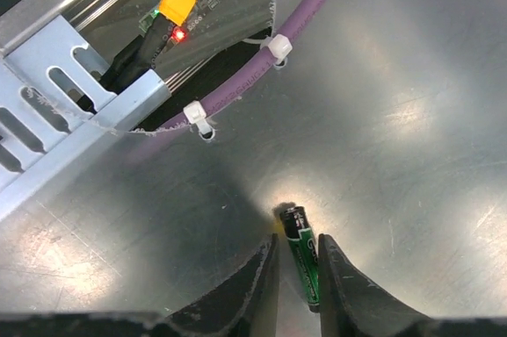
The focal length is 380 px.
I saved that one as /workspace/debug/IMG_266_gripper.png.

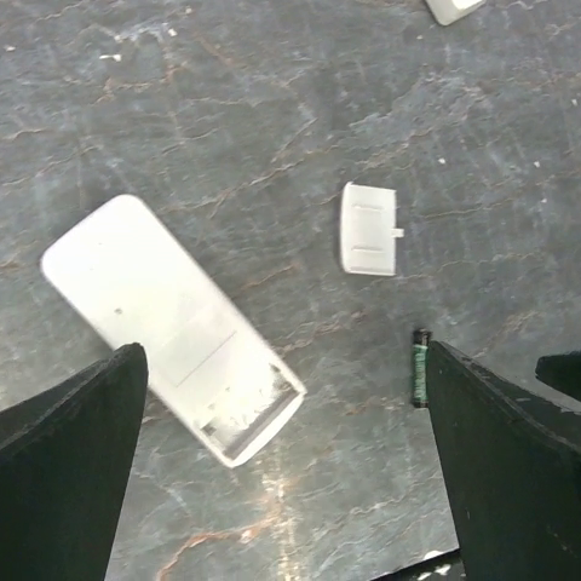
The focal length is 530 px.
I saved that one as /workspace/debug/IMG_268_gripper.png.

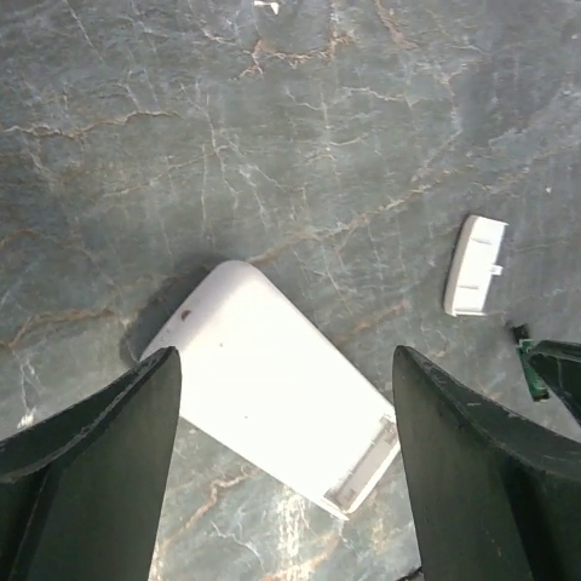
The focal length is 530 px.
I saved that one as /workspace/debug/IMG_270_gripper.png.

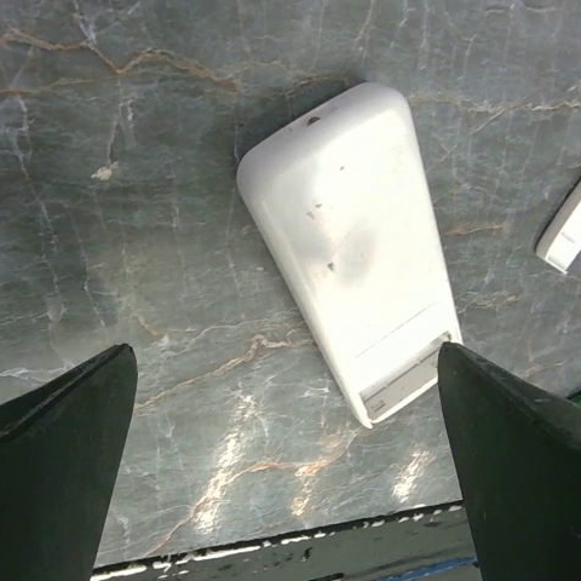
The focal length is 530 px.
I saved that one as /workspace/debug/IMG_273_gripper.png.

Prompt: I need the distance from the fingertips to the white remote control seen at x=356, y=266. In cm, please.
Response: 3.9 centimeters

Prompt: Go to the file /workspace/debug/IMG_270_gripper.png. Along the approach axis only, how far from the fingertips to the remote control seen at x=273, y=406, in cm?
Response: 0.8 centimeters

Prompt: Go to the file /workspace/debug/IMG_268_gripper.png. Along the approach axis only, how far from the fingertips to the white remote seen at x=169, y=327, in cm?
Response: 5.8 centimeters

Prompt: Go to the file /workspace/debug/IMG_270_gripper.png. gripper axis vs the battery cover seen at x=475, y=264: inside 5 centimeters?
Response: no

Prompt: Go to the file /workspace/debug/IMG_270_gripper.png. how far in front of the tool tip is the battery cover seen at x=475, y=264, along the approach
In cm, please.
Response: 9.3 centimeters

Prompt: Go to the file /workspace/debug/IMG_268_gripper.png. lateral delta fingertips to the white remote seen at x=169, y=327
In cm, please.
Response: left 5.2 centimeters

